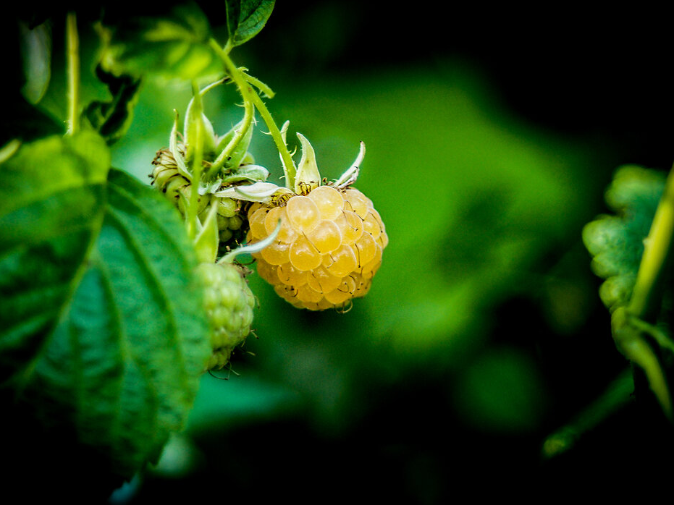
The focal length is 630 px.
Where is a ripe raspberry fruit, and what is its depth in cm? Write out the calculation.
Pixel: (318, 239)
Edge pixels: (302, 137), (322, 309)
Size in pixels = √((322 − 302)² + (309 − 137)²) = 173 px
Real size ≈ 2.5 cm
Distance from the camera = focal length × real size ÷ size in pixels = 630 × 2.5 ÷ 173 = 9.1 cm
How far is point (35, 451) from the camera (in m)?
0.057
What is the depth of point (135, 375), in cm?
5.9
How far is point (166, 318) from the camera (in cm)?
6.0
